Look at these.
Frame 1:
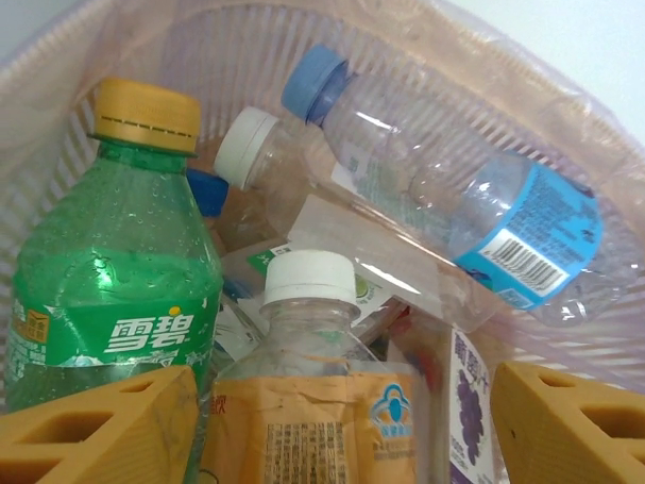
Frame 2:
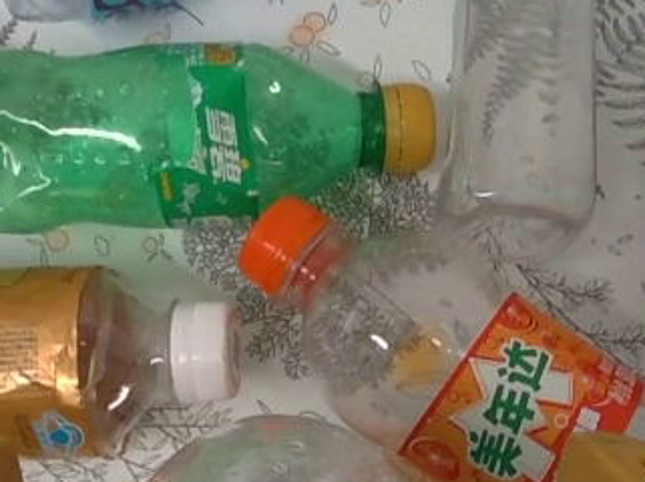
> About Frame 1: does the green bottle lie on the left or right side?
left
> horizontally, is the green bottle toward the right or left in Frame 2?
left
